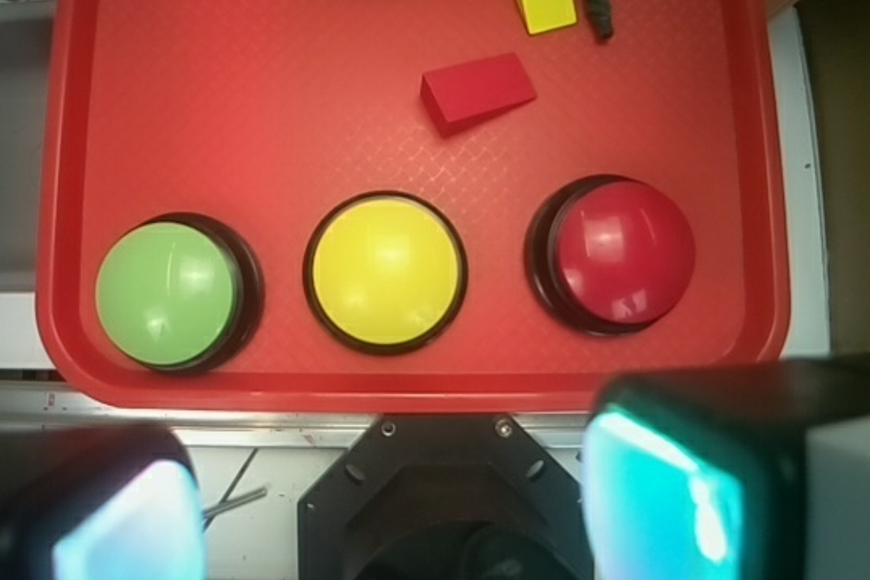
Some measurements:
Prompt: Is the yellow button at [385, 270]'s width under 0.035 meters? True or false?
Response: False

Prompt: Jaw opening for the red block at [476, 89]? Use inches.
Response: I'd estimate 1.3 inches.

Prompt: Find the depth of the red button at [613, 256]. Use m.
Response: Close to 0.256 meters.

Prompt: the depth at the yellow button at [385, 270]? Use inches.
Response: Its depth is about 10.1 inches.

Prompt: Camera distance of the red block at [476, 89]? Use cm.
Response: Maybe 28.2 centimeters.

